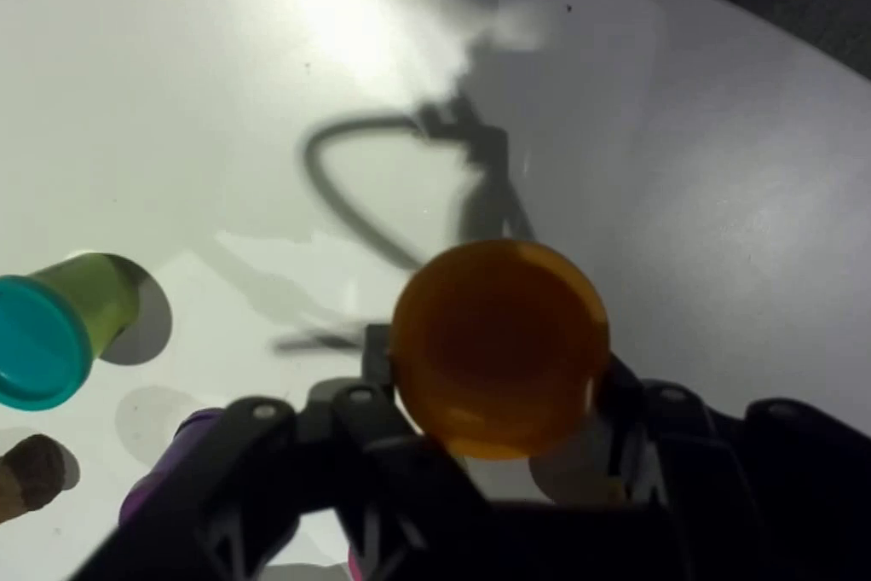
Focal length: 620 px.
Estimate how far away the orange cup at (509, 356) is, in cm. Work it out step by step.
Physical size ≈ 5.1 cm
Edges: (413, 274), (582, 419)
Size in pixels = √((582 − 413)² + (419 − 274)²) = 223 px
Depth = focal length × physical size / size in pixels = 620 × 5.1 / 223 = 14.2 cm
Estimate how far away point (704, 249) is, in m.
0.229
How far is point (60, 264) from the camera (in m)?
0.247
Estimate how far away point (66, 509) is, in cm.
32.2
